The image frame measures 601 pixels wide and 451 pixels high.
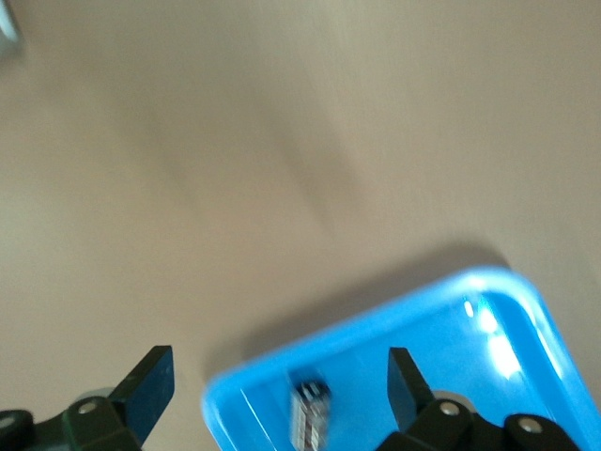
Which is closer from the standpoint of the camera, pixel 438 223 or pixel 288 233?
pixel 438 223

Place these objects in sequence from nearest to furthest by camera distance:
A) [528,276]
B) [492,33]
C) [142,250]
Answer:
[492,33] → [528,276] → [142,250]

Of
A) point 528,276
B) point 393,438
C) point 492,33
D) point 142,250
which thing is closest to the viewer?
point 393,438

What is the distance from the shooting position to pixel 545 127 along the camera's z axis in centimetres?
23.5

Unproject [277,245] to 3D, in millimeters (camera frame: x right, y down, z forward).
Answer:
(-20, 13, 284)

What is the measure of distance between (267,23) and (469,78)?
0.14m

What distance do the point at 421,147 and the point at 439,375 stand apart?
0.559 feet

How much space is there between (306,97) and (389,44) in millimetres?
65

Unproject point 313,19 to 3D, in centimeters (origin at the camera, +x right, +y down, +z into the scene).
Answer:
(0.7, -14.5, 25.0)

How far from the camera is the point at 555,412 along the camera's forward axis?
0.26 meters

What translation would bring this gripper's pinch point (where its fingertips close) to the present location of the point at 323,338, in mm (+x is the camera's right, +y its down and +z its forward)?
(24, 14, 91)

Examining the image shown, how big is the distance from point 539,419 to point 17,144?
396 mm

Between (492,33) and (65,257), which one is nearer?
(492,33)

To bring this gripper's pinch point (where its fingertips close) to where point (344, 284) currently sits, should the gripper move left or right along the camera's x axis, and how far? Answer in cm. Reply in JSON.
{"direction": "right", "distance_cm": 4.1}

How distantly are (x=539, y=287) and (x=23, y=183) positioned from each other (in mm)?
425

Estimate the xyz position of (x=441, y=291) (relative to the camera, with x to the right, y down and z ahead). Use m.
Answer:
(0.089, 0.040, 0.234)

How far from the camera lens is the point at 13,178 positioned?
12.51 inches

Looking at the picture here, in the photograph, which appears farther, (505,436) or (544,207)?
(544,207)

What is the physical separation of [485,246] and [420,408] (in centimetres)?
17.5

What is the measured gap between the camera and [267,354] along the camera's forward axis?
0.30 metres

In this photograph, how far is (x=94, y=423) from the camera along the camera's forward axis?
3.80 inches

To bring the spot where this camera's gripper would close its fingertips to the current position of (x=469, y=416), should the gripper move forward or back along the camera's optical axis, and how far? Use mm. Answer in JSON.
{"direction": "back", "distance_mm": 64}

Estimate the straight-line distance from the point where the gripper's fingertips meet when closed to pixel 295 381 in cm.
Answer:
14.9

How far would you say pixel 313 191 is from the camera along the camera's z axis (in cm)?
27.1

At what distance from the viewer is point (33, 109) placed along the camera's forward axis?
0.990 feet

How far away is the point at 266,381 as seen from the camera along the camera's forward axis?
304 mm

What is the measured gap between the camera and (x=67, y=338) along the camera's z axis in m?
0.34
